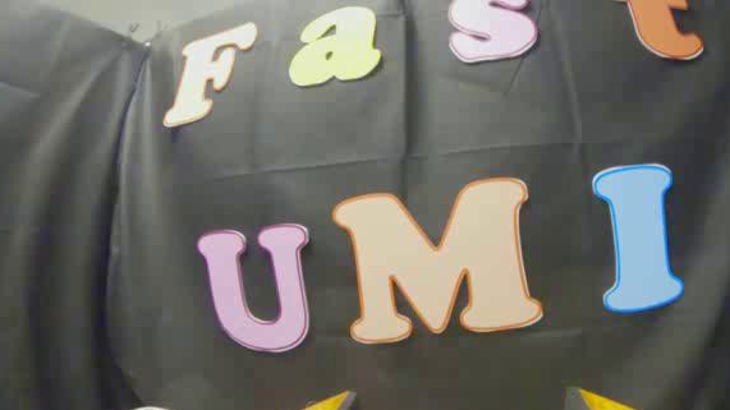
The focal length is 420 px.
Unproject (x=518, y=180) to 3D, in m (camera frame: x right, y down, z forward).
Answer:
(0.268, -0.052, 0.704)

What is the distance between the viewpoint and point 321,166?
84.7cm

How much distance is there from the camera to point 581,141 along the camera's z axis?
68.0cm

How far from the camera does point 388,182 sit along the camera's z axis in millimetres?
786

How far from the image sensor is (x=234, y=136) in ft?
3.15

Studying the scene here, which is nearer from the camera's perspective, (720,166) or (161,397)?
(720,166)

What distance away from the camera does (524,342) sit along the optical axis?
66.0 centimetres

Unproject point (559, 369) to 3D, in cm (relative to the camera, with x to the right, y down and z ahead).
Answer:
(33.4, 34.0, 63.3)

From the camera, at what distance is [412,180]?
0.77m

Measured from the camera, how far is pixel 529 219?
0.69 m

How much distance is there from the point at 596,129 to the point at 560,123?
69 mm

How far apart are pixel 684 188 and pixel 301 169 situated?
755mm

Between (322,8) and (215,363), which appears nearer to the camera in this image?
(215,363)

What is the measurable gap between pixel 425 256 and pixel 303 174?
0.32 metres

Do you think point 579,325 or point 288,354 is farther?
point 288,354

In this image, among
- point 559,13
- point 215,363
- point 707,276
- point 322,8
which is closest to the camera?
point 707,276

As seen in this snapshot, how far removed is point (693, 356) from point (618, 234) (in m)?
0.31

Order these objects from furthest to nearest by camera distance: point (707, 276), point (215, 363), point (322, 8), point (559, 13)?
point (322, 8) → point (215, 363) → point (559, 13) → point (707, 276)

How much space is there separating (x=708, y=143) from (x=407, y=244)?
2.069ft

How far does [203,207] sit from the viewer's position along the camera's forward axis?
94.9 cm

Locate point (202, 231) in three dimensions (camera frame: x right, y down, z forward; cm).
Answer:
(-38.8, 6.5, 93.7)

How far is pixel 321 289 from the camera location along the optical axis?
0.80 m

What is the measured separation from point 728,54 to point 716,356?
753mm
